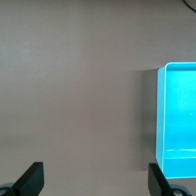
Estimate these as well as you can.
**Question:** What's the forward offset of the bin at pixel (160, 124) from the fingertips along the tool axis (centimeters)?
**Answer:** 34.6 cm

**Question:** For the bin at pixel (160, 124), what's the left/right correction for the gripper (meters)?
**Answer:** right: 0.160 m

